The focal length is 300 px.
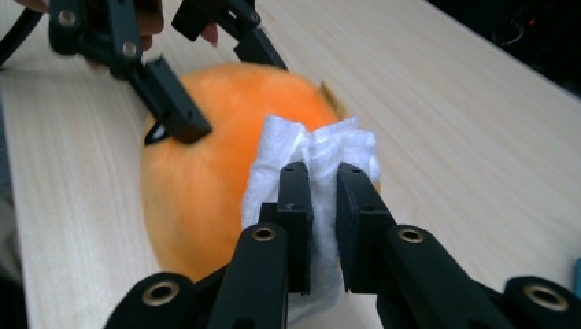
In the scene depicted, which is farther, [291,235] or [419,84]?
[419,84]

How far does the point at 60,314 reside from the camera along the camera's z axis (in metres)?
0.156

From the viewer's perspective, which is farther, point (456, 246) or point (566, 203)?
point (566, 203)

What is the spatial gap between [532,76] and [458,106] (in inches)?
7.04

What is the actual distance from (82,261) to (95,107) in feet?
0.439

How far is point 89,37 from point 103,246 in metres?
0.122

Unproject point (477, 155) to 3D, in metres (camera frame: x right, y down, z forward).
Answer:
(0.184, -0.009, 0.291)

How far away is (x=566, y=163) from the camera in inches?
12.07

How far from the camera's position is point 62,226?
0.603ft

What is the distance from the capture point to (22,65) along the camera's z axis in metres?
0.263

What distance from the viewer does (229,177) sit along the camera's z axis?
11.4cm

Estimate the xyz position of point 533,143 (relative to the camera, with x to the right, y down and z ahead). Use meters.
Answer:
(0.263, -0.023, 0.319)

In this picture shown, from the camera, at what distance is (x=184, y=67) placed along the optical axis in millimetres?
299

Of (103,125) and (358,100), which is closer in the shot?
(103,125)

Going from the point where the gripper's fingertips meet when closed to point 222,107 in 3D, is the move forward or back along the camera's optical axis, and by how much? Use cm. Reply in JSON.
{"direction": "forward", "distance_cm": 3.1}

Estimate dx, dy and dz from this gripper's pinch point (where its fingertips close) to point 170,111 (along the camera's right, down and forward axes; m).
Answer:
(-0.063, -0.030, 0.023)

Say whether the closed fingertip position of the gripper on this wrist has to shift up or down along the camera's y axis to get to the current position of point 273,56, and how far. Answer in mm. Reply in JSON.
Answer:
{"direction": "up", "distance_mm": 71}

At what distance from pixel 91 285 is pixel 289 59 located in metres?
0.278

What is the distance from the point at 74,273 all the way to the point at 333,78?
28.2 centimetres

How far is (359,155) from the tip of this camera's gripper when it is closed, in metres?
0.021

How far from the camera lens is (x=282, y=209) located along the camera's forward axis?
73 mm

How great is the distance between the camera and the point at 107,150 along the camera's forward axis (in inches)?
8.81

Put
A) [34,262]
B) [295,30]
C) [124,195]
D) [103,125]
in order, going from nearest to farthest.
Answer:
[34,262] < [124,195] < [103,125] < [295,30]

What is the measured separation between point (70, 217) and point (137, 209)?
0.129ft

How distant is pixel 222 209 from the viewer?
0.109 m

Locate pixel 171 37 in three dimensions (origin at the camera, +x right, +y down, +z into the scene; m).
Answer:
(-0.131, -0.140, 0.328)

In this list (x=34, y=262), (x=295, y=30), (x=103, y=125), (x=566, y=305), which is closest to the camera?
(x=566, y=305)
